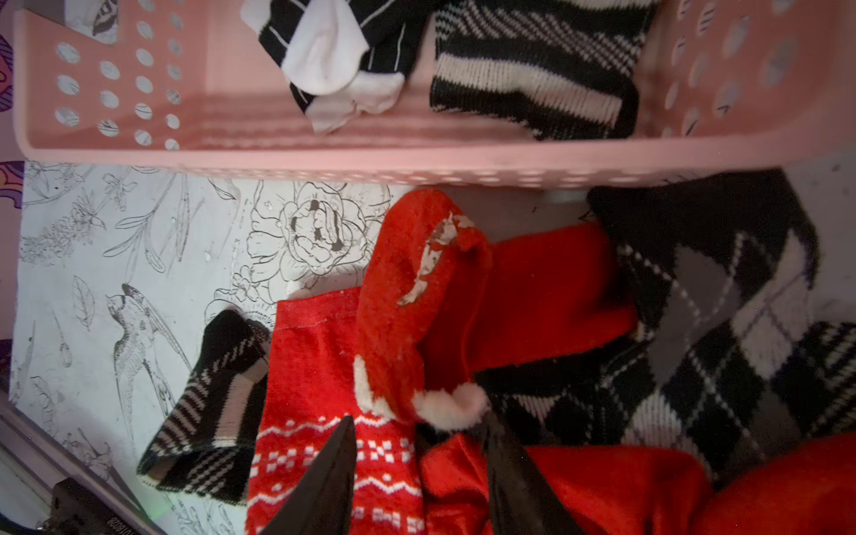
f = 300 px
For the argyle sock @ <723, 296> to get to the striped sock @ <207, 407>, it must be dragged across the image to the left.
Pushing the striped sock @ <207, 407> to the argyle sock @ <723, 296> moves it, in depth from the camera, closer
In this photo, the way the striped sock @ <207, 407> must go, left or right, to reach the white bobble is right.
